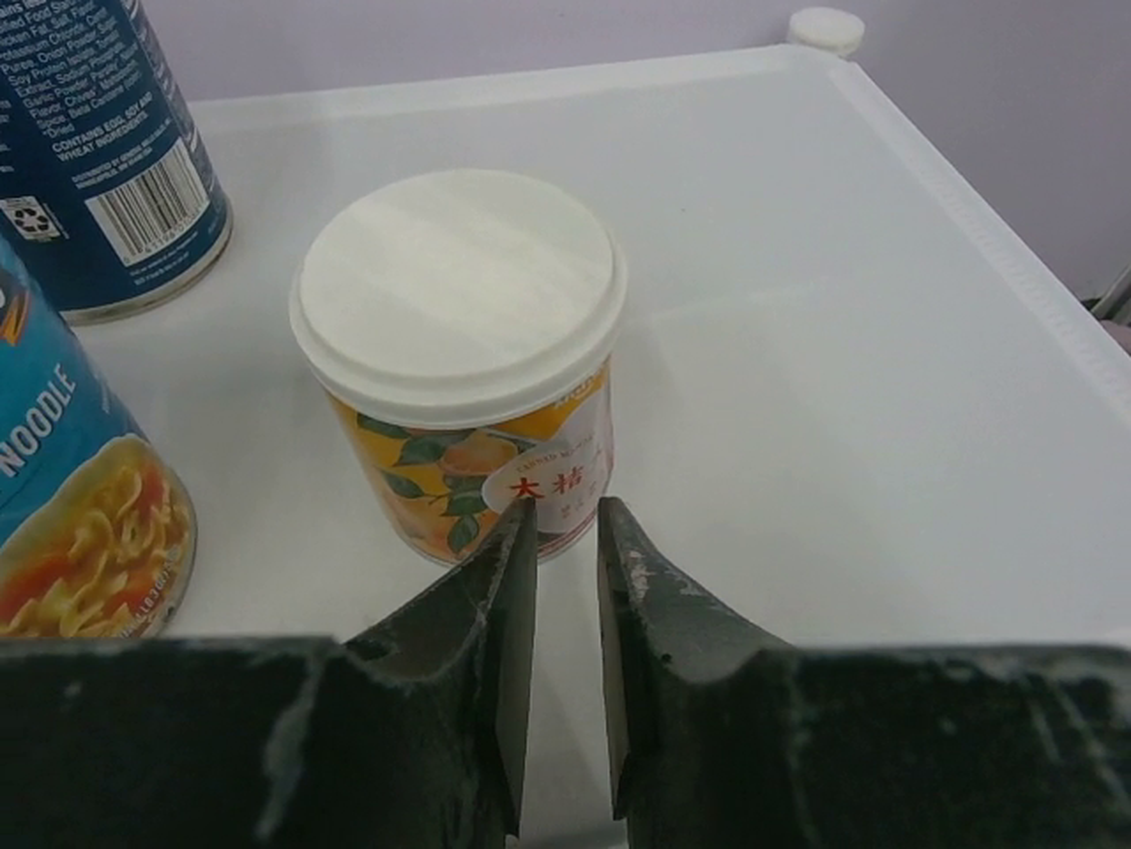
Q1. Suppose someone rolled the small white-topped can near x=456, y=301 directly at the tall blue-label can near x=115, y=216. Would it head toward the right or left of the photo?
A1. left

Q2. If the gripper drifted off the tall blue-label can near x=115, y=216 and ended up over the small white-topped can near x=456, y=301, which way did it drift, left or right?
A2. right

Q3. Would the camera flash's light be stronger by the time it reached the tall blue-label can near x=115, y=216 than at the small white-topped can near x=456, y=301?
A3. no

